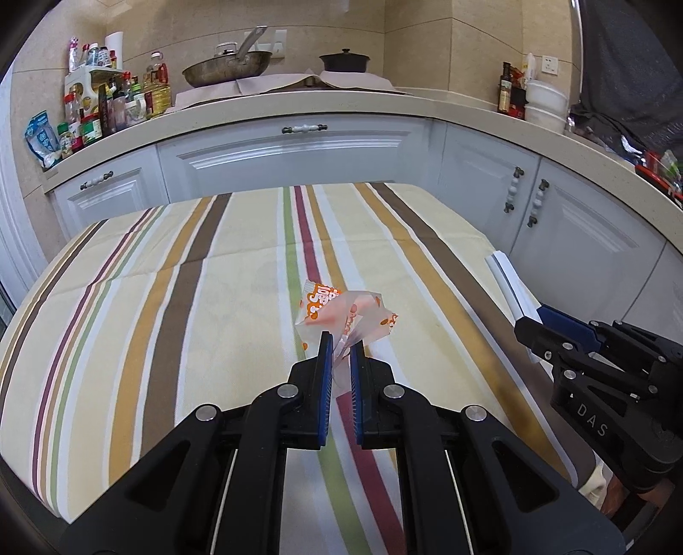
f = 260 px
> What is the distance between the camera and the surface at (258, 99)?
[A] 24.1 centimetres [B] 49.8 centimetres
B
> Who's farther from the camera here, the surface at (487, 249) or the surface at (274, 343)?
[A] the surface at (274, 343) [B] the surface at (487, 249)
B
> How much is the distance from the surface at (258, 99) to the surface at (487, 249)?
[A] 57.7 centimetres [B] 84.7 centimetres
A
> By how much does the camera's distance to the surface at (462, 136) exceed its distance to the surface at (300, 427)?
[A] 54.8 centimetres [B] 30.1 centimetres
A
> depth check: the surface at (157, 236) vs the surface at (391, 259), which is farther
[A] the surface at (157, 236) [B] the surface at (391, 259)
A
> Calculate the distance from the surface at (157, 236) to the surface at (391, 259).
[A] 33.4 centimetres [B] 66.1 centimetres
A
